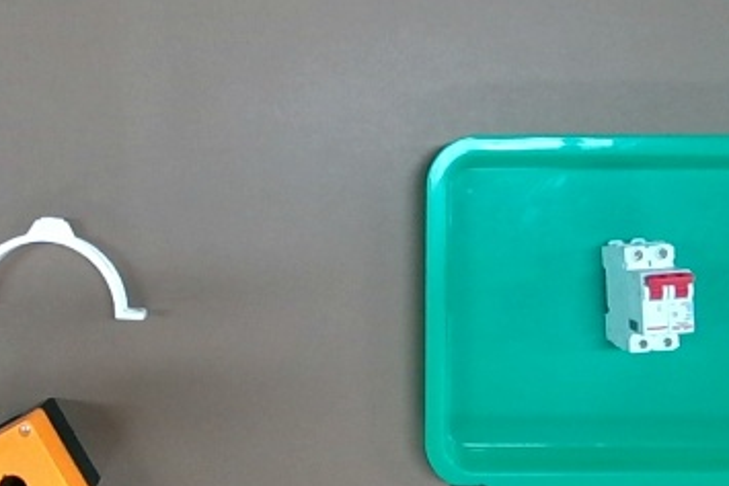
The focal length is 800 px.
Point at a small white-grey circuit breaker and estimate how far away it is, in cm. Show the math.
Location: (647, 292)
Opposite edges: (646, 240), (652, 348)
Size in pixels = √((652 − 646)² + (348 − 240)²) = 108 px
True size ≈ 7.7 cm
Distance from the camera = focal length × true size ÷ size in pixels = 800 × 7.7 ÷ 108 = 57.0 cm
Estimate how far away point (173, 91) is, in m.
0.609
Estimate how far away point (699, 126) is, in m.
0.604
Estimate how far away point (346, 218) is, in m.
0.611
